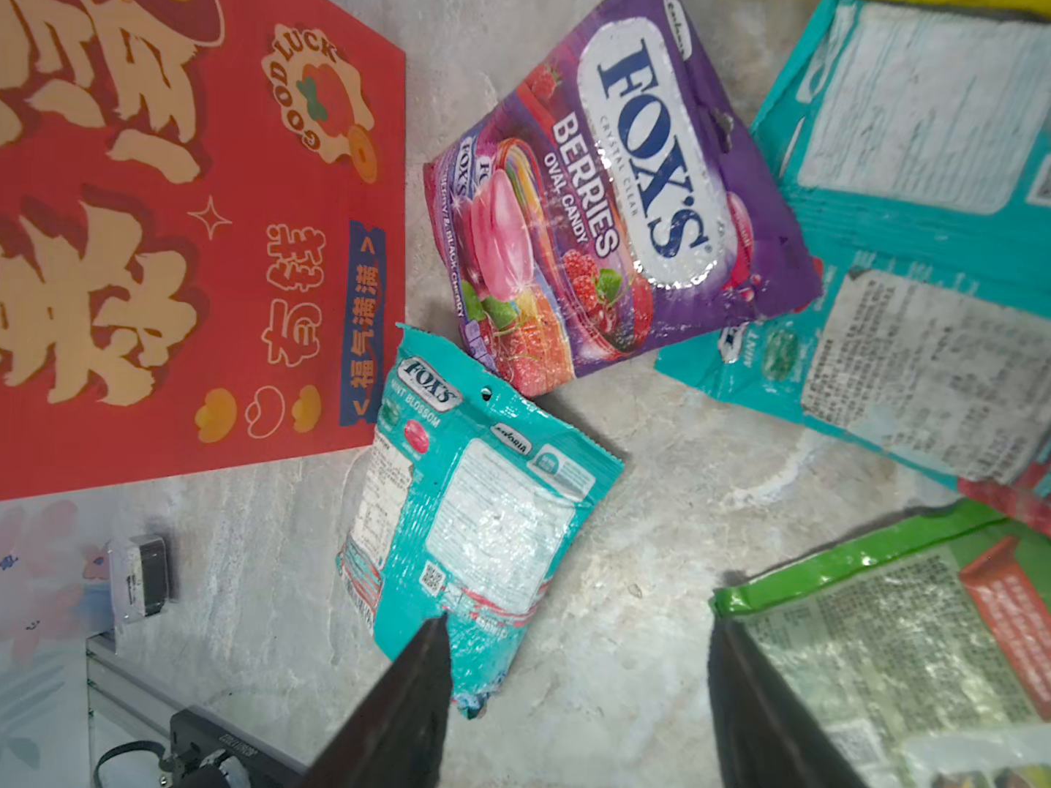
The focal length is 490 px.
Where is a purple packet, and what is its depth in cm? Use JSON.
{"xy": [615, 227], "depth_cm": 19.0}
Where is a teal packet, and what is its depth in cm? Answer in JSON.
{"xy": [488, 481], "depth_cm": 21.9}
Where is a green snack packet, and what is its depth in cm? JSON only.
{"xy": [986, 682], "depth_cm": 15.0}
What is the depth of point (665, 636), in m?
0.212
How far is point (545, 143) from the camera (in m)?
0.199
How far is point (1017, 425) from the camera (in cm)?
13.1
